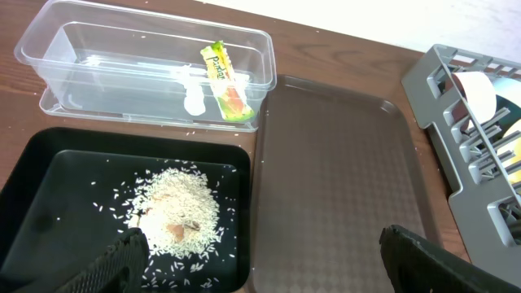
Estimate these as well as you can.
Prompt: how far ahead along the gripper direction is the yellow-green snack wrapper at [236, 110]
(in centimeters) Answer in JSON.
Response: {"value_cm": 32.5}

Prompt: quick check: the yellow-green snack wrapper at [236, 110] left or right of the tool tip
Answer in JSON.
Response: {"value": "left"}

